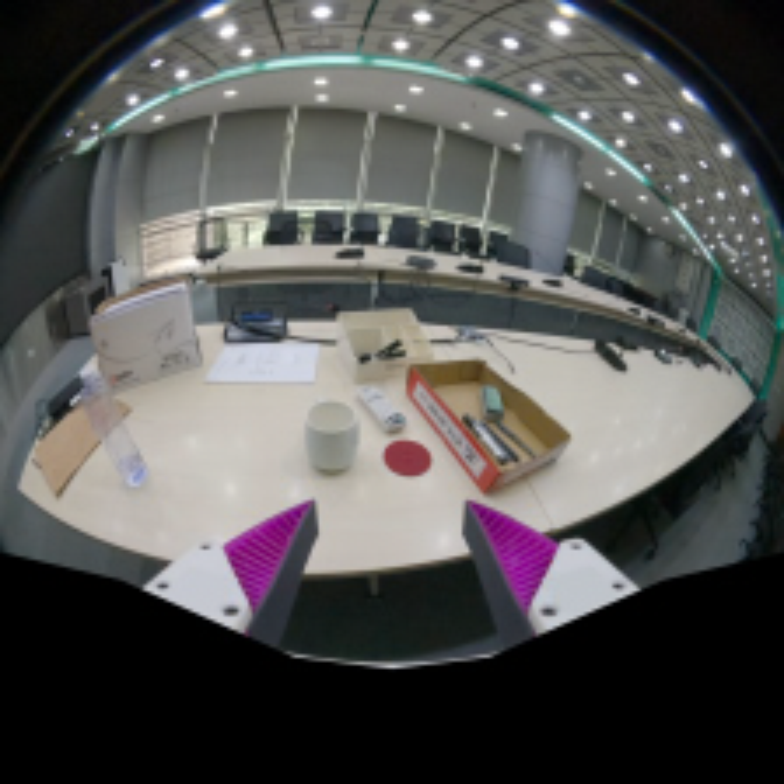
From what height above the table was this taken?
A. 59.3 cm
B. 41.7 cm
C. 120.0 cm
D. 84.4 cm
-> B
